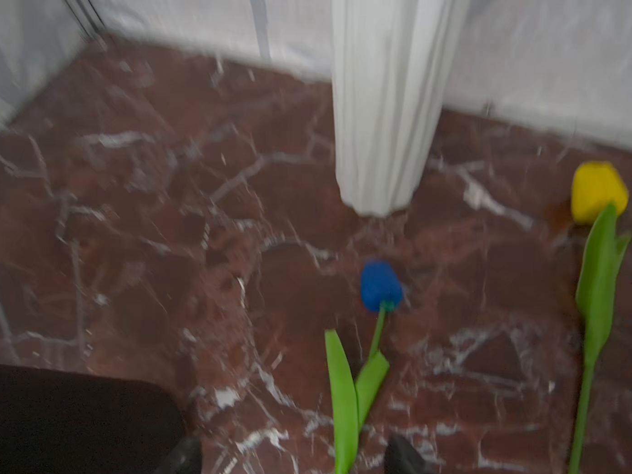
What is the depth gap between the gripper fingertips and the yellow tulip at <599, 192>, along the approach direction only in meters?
0.189 m
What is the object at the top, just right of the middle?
A white ridged vase
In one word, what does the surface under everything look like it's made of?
Marble
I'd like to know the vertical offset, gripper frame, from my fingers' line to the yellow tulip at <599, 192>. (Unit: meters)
0.031 m up
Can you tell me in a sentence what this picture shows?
A blue and a yellow artificial tulip lie on a reddish-brown marble-patterned surface near a white ridged vase.
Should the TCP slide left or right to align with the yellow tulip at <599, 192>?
right
